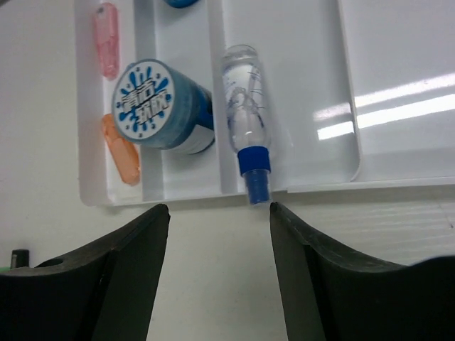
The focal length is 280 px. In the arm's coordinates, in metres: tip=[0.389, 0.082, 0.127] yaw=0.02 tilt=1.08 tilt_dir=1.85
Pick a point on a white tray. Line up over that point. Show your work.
White tray: pixel (356, 67)
Spot straight below the gripper: (250, 209)
Gap right in the image ≈ 0.071 m
Gap up in the image ≈ 0.106 m
Image right, in the arm's axes = (cos(yaw), sin(yaw)) = (cos(0.02), sin(0.02)) = (1.000, 0.020)
Image up, in the arm's axes = (-sin(yaw), cos(yaw)) = (-0.020, 1.000)
Move = gap right * image right + gap up * image up = 0.071 * (1.000, 0.020) + 0.106 * (-0.020, 1.000) = (0.069, 0.107) m
Target = tip + move = (0.389, 0.082) + (0.069, 0.107) = (0.458, 0.189) m
Distance to move = sqrt(0.069^2 + 0.107^2) = 0.127 m
Lined up before the move (within 0.02 m)? 0.127 >= 0.02, so no
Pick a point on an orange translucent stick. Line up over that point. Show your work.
Orange translucent stick: pixel (124, 152)
Spot straight below the gripper: (250, 209)
Gap right in the image ≈ -0.151 m
Gap up in the image ≈ 0.061 m
Image right, in the arm's axes = (cos(yaw), sin(yaw)) = (cos(0.02), sin(0.02)) = (1.000, 0.020)
Image up, in the arm's axes = (-sin(yaw), cos(yaw)) = (-0.020, 1.000)
Move = gap right * image right + gap up * image up = -0.151 * (1.000, 0.020) + 0.061 * (-0.020, 1.000) = (-0.152, 0.058) m
Target = tip + move = (0.389, 0.082) + (-0.152, 0.058) = (0.237, 0.140) m
Distance to move = sqrt((-0.152)^2 + 0.058^2) = 0.163 m
Lined up before the move (within 0.02 m)? 0.163 >= 0.02, so no
